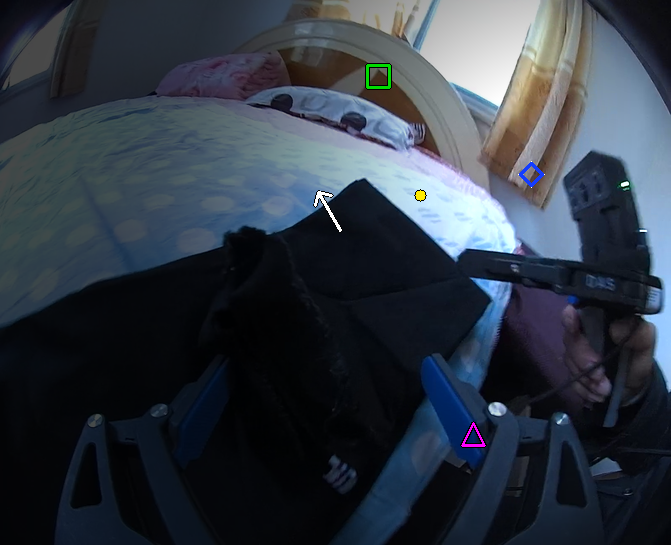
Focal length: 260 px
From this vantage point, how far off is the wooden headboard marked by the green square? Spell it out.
eighty-one centimetres
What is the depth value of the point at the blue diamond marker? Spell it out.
fifty-nine centimetres
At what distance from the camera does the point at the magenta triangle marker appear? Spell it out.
six centimetres
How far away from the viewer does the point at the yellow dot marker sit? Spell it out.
thirty-two centimetres
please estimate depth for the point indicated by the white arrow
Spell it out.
twenty-seven centimetres
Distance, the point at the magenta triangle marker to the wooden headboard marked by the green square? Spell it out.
one hundred twenty-two centimetres
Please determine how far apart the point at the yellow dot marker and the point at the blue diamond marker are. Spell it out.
sixty-seven centimetres
